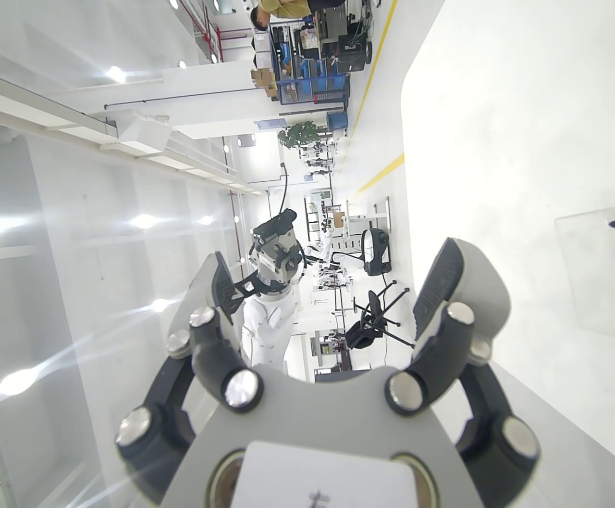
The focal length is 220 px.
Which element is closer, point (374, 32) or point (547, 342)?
point (547, 342)

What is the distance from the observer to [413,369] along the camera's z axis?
0.06 m

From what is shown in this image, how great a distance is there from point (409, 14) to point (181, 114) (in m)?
4.52

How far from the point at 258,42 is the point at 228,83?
3.185 ft

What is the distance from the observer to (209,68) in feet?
14.34

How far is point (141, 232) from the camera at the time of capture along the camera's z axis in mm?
4206

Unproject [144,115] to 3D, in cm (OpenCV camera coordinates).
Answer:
(-332.7, -223.1, 392.2)

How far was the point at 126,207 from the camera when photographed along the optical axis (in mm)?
4027

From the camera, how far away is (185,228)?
5.19m

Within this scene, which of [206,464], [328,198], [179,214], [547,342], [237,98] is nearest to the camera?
[206,464]

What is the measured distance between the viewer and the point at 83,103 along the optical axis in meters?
3.68

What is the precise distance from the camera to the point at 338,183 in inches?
266.09

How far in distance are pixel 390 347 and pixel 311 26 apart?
16.309 feet

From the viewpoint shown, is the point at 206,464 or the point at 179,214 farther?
the point at 179,214

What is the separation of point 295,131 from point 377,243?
4.12m

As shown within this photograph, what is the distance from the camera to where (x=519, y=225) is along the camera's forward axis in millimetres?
259

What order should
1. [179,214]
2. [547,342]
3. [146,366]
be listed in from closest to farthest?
1. [547,342]
2. [146,366]
3. [179,214]

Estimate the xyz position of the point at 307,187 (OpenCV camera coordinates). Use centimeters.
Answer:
(-60.7, -164.8, 711.6)

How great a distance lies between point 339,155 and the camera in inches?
244.58

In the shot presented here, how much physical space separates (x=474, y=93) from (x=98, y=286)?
504.3 centimetres

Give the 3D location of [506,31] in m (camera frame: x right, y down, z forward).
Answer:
(0.213, -0.242, 0.251)

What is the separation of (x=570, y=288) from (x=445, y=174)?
258 mm
